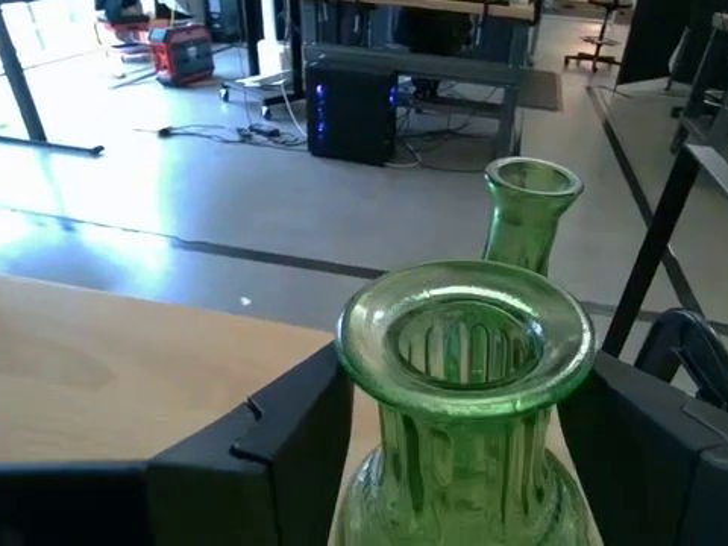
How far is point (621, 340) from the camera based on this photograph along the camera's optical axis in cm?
24.8

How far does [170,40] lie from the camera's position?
385.2 centimetres

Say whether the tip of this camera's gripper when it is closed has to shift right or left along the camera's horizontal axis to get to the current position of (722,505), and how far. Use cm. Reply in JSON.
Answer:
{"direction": "right", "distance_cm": 2.0}

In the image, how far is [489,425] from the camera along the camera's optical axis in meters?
0.075

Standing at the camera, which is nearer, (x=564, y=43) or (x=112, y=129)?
(x=112, y=129)

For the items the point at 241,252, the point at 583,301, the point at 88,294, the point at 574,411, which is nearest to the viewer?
the point at 574,411

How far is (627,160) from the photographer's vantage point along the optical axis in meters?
3.084

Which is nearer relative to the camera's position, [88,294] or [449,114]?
[88,294]

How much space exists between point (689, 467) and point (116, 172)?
3029 mm

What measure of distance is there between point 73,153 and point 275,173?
115.7cm

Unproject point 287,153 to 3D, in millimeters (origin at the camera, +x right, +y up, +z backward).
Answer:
(-448, 708, -2989)

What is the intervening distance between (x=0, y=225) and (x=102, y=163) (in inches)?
27.79

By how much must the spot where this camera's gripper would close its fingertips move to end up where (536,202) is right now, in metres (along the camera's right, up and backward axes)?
(0.042, 0.044, -0.067)

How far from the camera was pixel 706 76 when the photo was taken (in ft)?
9.490

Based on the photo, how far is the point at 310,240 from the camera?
216.1cm

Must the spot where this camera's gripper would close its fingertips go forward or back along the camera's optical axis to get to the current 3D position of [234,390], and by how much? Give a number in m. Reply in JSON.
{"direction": "forward", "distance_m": 0.152}

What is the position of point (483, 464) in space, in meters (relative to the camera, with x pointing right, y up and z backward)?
(0.020, -0.032, -0.080)

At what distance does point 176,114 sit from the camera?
136.85 inches

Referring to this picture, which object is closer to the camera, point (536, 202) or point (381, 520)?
point (381, 520)

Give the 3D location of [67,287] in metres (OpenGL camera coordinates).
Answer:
(-0.188, -0.009, -0.331)

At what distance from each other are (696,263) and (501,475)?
245.8 centimetres

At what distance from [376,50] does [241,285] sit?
1.703 m

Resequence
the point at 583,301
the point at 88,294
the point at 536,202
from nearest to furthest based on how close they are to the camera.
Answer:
the point at 536,202, the point at 88,294, the point at 583,301

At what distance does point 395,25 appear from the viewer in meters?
2.921

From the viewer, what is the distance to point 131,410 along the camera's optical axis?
24.9cm

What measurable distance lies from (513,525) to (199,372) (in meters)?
0.216

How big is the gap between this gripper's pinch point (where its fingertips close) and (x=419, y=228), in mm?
2186
